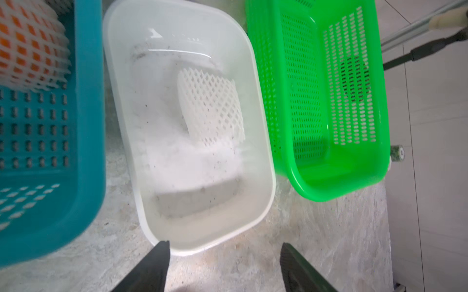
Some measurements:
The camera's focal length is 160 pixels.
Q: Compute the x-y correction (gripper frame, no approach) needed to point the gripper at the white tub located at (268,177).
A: right 54 mm and down 35 mm
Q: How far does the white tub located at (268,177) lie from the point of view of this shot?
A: 215 mm
